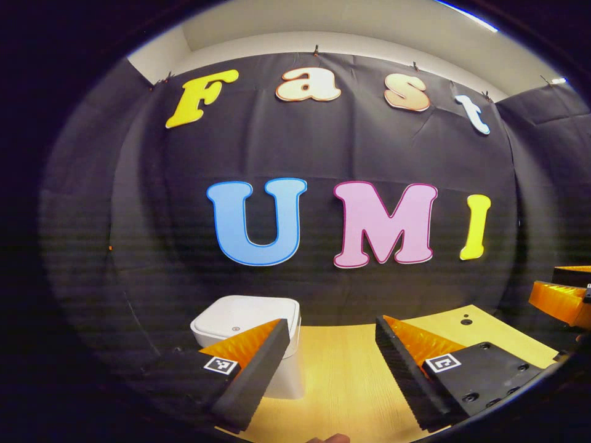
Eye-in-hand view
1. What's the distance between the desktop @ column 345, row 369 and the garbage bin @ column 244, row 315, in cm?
37.4
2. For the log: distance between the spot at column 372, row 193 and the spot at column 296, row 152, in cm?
28.3
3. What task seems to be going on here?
A gripper is held open over a table, but it isn't clear yet what it's about to do.
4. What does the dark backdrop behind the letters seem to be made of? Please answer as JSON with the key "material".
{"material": "fabric"}
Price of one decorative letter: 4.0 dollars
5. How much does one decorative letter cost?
One decorative letter costs 4.0 dollars.
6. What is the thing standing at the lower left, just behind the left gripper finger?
A white bin-like container
